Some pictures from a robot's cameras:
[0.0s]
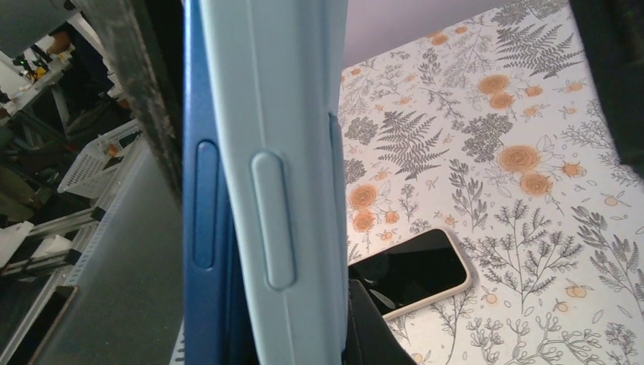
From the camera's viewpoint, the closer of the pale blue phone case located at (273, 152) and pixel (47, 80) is the pale blue phone case located at (273, 152).
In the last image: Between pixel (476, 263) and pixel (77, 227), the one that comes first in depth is pixel (476, 263).
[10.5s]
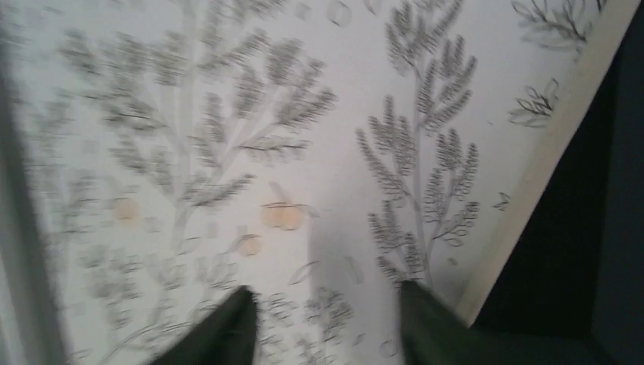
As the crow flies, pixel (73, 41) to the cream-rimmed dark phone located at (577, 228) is 19 cm.
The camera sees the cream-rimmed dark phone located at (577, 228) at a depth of 10 cm.
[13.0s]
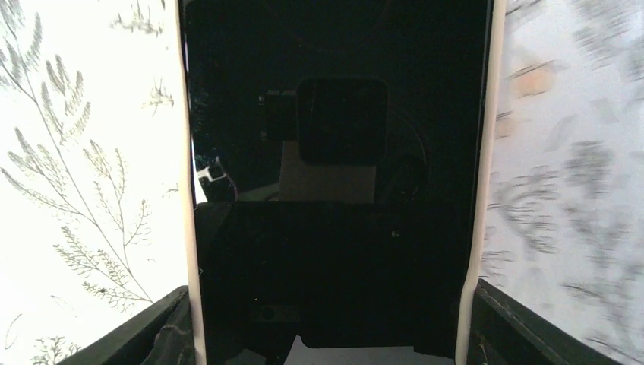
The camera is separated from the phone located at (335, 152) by 8 cm.
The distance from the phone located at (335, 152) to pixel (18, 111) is 10 cm.
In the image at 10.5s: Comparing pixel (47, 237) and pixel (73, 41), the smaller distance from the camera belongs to pixel (73, 41).
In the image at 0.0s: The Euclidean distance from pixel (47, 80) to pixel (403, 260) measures 311 cm.
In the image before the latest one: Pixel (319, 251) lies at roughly 12 cm from the camera.
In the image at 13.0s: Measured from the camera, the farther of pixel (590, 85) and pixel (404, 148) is pixel (590, 85).
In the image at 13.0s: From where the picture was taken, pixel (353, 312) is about 8 cm away.
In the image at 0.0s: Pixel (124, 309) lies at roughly 54 cm from the camera.
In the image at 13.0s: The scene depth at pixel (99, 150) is 10 cm.
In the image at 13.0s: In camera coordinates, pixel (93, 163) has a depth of 10 cm.
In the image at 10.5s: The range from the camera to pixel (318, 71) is 11 cm.
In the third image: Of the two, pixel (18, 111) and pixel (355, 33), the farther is pixel (18, 111).
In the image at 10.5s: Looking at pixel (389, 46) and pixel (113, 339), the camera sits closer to pixel (389, 46).
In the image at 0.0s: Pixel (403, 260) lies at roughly 36 cm from the camera.
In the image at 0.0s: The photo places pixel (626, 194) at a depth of 31 cm.
